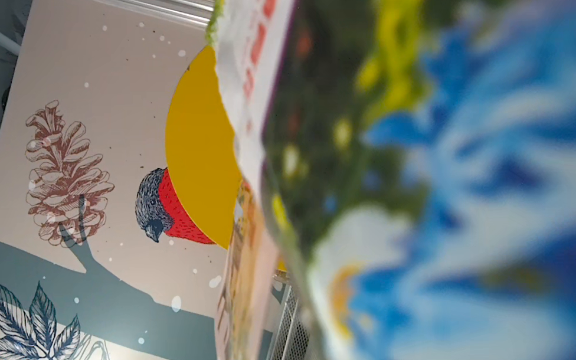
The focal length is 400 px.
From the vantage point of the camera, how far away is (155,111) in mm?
669

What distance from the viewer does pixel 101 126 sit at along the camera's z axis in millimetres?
661

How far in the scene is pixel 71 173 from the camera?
656 mm

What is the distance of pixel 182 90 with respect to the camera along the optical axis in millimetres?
332

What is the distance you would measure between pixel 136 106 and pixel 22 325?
41.4cm

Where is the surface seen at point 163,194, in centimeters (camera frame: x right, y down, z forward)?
(-22.0, 2.3, 66.8)

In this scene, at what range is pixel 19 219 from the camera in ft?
2.118

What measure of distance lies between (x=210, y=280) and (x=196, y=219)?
0.372 meters

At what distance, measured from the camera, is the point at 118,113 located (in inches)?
26.13

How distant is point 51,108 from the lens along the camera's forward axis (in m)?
0.654

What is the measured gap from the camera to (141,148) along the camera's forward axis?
2.187 feet

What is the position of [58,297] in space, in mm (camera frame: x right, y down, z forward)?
(-406, 193, 646)

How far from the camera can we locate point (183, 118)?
330 millimetres

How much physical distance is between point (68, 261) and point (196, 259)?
0.231m

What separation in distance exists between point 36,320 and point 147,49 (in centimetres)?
48.8

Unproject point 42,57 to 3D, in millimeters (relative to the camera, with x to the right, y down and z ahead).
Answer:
(-441, -206, 653)
